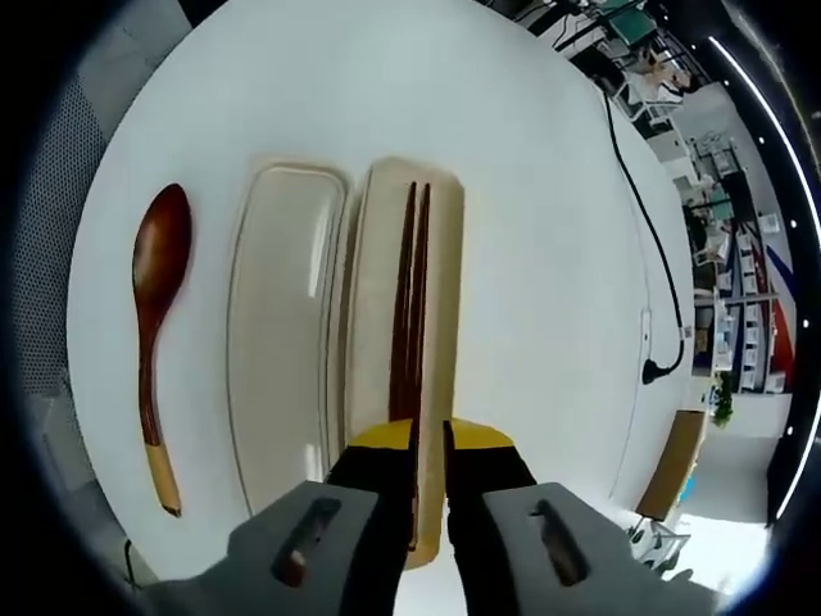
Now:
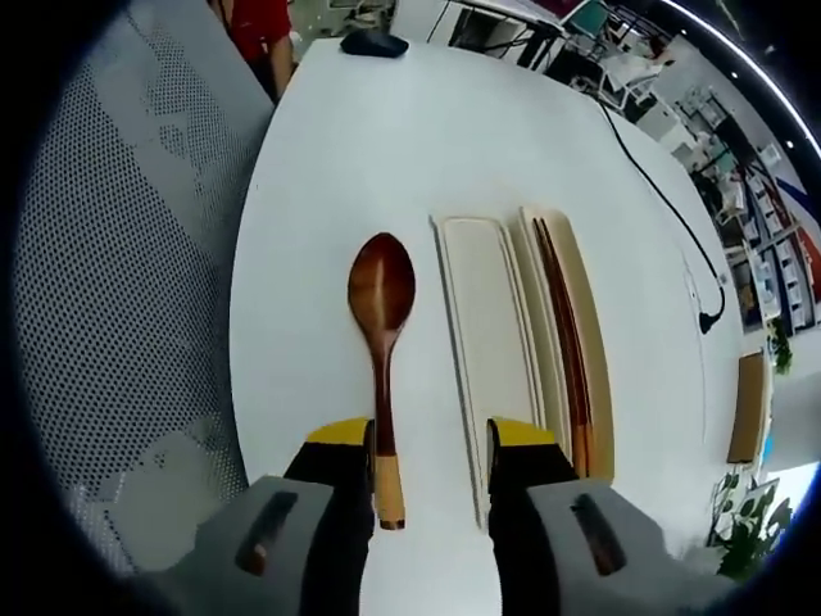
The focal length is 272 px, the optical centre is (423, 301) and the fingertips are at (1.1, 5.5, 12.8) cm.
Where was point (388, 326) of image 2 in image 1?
[152, 303]
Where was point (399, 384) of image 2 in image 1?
[165, 372]
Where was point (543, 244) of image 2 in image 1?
[412, 216]
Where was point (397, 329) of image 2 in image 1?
[163, 307]
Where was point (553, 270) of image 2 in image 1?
[415, 248]
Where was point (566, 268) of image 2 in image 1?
[436, 251]
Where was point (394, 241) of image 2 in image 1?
[182, 196]
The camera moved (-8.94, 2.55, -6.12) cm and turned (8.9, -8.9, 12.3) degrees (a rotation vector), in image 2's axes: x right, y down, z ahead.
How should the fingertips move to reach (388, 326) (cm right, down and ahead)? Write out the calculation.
Match in image 1: (152, 303)
Lens distortion: too large to triangulate
Estimated depth ≈ 15.5 cm
Right of the camera = (x - centre x) × depth / focal length = (388 - 423) × 15.5 / 272 = -2.0 cm
Down from the camera = (y - centre y) × depth / focal length = (326 - 301) × 15.5 / 272 = 1.4 cm
From the fingertips = (right, down, depth) - fingertips = (-2.0, 1.4, 15.5) - (1.1, 5.5, 12.8) = (-3.1, -4.1, 2.7) cm
Is that point where the fingertips would close? no
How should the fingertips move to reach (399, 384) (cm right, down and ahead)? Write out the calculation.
Match in image 1: (165, 372)
Lens distortion: too large to triangulate
Estimated depth ≈ 15.8 cm
Right of the camera ≈ -1.4 cm
Down from the camera ≈ 5.0 cm
From the fingertips = (right, down, depth) - fingertips = (-1.4, 5.0, 15.8) - (1.1, 5.5, 12.8) = (-2.5, -0.5, 3.0) cm
Is that point where the fingertips would close? no
